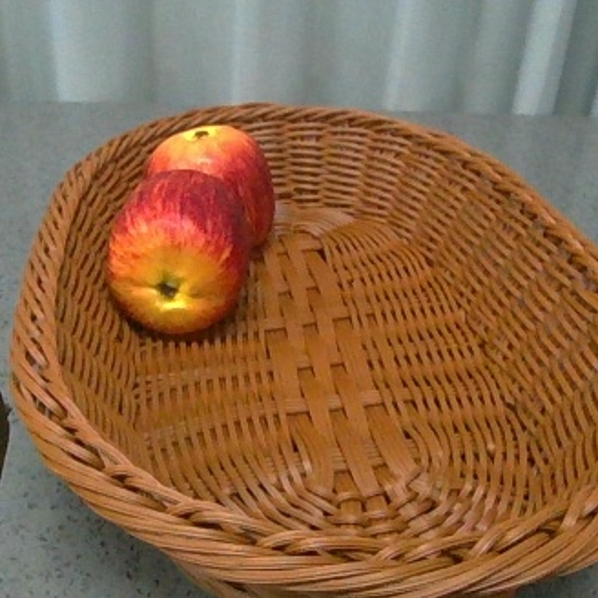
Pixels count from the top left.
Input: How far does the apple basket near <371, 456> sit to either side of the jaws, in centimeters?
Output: 4.3 to the right
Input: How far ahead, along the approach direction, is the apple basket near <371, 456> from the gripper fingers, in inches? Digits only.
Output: 4.8
